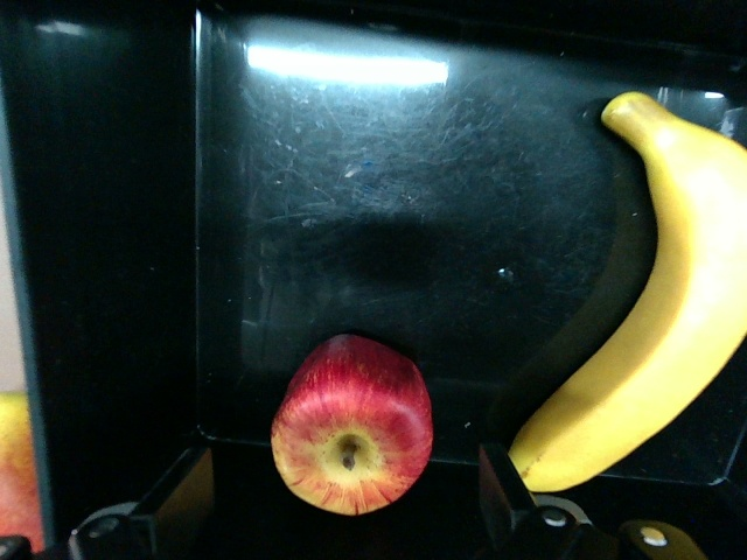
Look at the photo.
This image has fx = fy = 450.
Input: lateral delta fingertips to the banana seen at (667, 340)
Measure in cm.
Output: right: 13.5 centimetres
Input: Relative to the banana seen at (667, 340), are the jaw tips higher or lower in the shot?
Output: lower
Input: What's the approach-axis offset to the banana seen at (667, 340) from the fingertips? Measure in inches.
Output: roughly 1.2 inches
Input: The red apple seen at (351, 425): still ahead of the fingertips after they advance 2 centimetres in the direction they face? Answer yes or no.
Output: no
